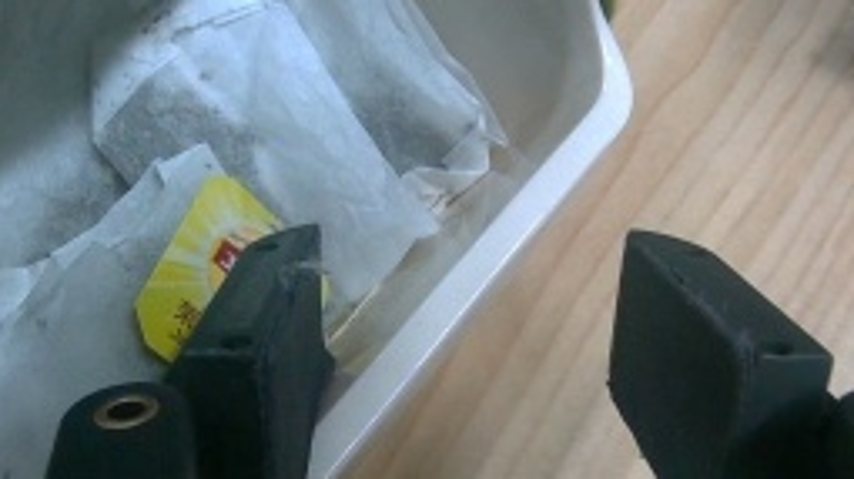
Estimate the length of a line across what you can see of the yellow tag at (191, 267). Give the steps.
Real size ≈ 2.8 cm
Edges: (141, 330), (251, 195)
Apparent size = √((251 - 141)² + (330 - 195)²) = 174 px
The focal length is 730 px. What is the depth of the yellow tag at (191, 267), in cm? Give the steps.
Distance from the camera = focal length × real size / apparent size = 730 × 2.8 / 174 = 11.7 cm
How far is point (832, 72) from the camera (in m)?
0.217
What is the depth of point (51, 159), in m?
0.123
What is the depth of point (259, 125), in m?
0.123
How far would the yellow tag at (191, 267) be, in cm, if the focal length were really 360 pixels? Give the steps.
Distance from the camera = focal length × real size / apparent size = 360 × 2.8 / 174 = 5.8 cm
